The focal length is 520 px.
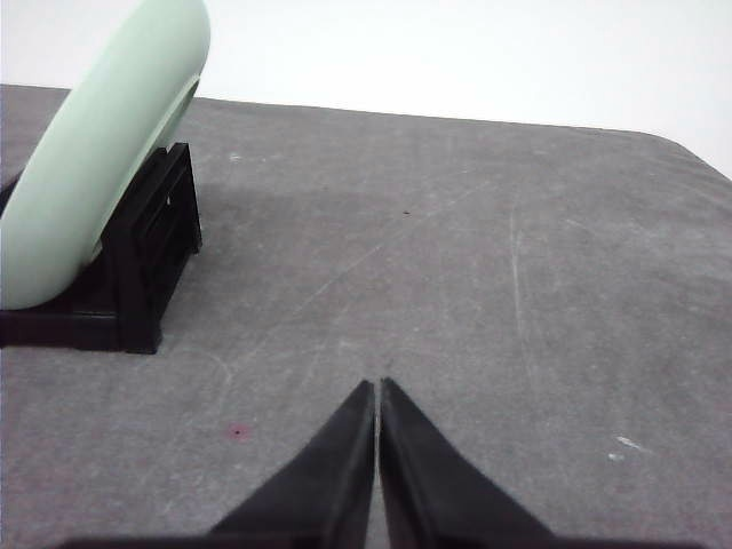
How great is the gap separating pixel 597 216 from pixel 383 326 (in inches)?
10.70

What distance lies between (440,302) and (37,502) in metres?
0.24

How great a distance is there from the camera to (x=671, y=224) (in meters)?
0.48

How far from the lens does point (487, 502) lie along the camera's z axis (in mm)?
73

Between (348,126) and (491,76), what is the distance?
20.2 cm

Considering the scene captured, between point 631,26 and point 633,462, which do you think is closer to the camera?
point 633,462

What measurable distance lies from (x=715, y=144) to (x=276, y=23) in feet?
2.01

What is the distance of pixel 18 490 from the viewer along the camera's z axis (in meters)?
0.22

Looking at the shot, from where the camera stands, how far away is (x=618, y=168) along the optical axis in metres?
0.59

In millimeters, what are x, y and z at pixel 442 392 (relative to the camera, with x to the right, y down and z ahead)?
(36, 65, 282)

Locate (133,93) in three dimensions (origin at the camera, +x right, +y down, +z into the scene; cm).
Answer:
(-9.8, -7.3, 21.0)

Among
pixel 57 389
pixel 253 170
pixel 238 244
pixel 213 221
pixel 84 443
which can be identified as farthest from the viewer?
pixel 253 170

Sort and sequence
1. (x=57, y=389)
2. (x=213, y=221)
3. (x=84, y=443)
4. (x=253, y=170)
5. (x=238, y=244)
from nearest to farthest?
(x=84, y=443), (x=57, y=389), (x=238, y=244), (x=213, y=221), (x=253, y=170)

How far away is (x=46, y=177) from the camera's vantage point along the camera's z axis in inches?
7.75

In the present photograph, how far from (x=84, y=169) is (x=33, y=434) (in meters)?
0.13

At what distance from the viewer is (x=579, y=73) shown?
67.1 centimetres

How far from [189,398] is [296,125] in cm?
43.4

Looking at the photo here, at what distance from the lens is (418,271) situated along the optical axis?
0.38 m

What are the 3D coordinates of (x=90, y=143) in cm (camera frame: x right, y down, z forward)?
(-11.1, -5.0, 20.2)

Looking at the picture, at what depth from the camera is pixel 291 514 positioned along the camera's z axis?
70 mm

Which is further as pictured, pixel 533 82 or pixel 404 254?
pixel 533 82

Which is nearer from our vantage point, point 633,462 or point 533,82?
point 633,462

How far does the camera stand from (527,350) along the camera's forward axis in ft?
1.04
